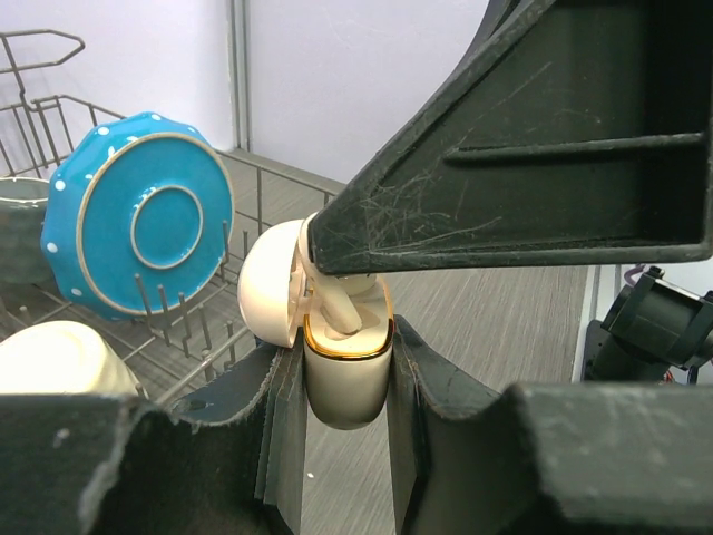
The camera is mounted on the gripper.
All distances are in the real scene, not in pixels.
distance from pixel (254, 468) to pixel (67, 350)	290 mm
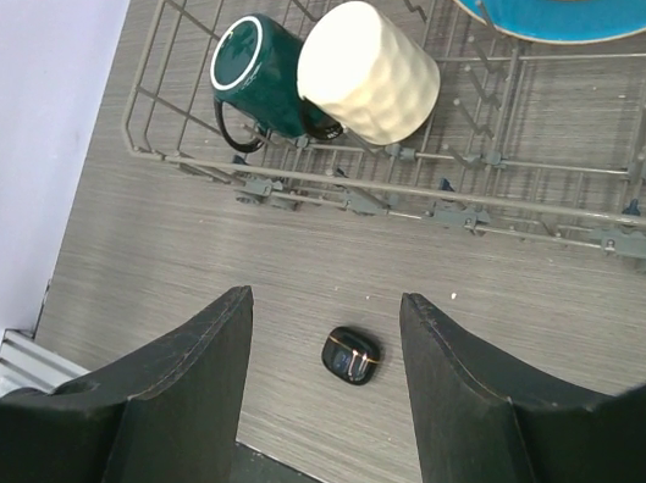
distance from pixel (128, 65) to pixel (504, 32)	556 mm
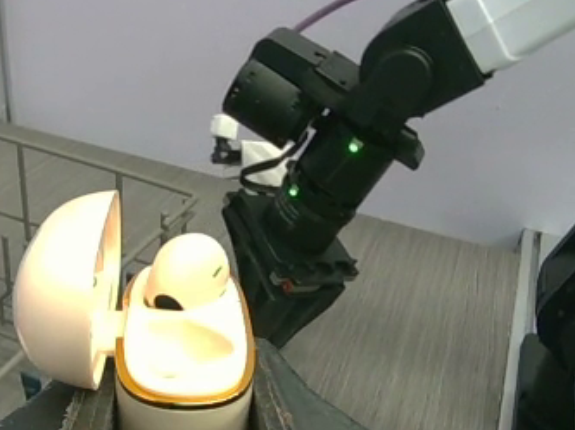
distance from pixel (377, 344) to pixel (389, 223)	224 mm
